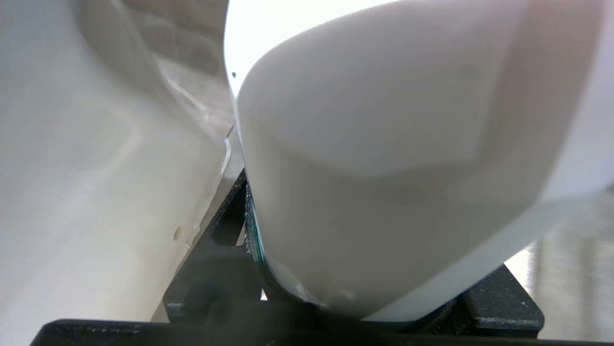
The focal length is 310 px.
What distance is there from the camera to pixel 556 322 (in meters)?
0.34

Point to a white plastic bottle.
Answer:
(393, 159)

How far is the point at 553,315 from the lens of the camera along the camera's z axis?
0.34 meters

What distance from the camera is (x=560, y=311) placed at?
34.7cm
